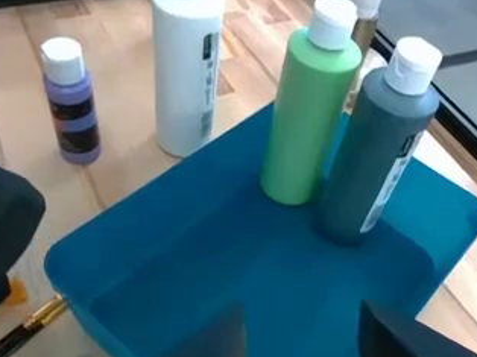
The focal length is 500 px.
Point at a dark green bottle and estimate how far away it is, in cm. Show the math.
Location: (380, 131)
Opposite edges: (347, 126), (412, 155)
Apparent size = √((412 − 347)² + (155 − 126)²) = 71 px
True size ≈ 4.7 cm
Distance from the camera = focal length × true size ÷ apparent size = 500 × 4.7 ÷ 71 = 33.1 cm
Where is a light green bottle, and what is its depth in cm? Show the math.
Location: (306, 101)
Opposite edges: (276, 92), (341, 107)
Apparent size = √((341 − 276)² + (107 − 92)²) = 67 px
True size ≈ 4.7 cm
Distance from the camera = focal length × true size ÷ apparent size = 500 × 4.7 ÷ 67 = 35.1 cm
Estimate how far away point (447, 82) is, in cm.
208.5
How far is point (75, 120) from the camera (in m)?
0.374
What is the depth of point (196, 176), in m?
0.360
